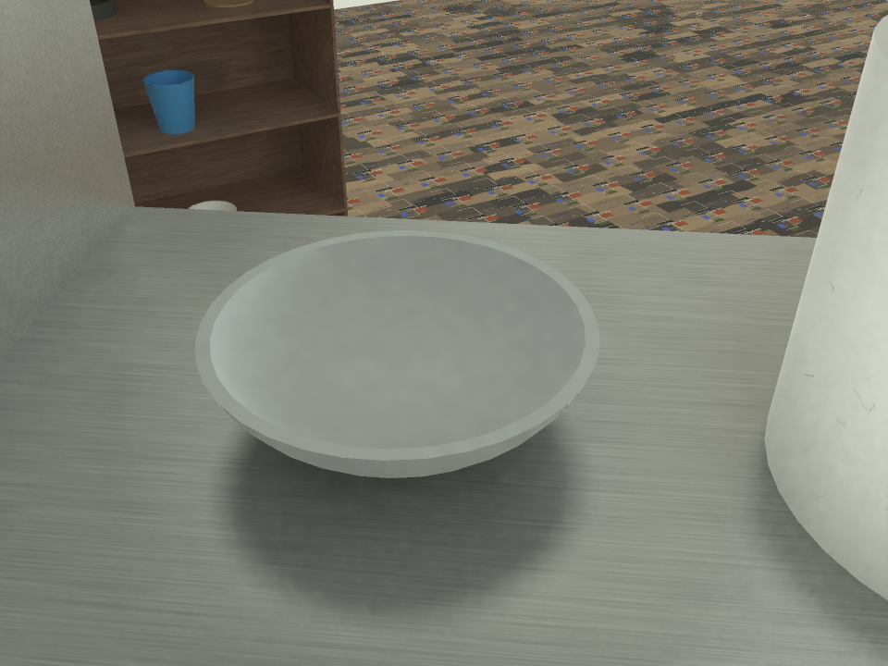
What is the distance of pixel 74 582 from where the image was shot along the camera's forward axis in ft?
0.510

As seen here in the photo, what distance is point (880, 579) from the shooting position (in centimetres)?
15.2

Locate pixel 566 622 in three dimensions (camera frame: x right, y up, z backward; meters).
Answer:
(0.021, -0.049, -0.148)

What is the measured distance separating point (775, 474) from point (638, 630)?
4.9 centimetres

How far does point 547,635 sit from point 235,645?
0.052m

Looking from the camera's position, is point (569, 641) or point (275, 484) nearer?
point (569, 641)

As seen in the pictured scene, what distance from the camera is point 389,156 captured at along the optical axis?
10.108 ft

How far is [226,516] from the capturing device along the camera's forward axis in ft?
0.552

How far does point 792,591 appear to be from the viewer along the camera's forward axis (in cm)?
15.4

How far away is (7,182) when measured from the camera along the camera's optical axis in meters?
0.209

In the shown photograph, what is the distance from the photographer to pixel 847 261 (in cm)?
14.4

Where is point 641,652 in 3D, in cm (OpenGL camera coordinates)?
(3.2, -5.3, -14.4)

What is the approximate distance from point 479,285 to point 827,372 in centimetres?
8.7

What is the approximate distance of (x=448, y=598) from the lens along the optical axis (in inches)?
6.01

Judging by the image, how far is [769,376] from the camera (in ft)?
0.672

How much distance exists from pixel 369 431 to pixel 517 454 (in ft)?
0.103

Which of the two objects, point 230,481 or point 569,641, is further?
point 230,481

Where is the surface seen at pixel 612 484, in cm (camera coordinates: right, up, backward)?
(3.4, -3.0, -17.6)

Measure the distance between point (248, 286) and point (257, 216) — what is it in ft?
0.257

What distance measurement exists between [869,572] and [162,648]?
0.122 metres
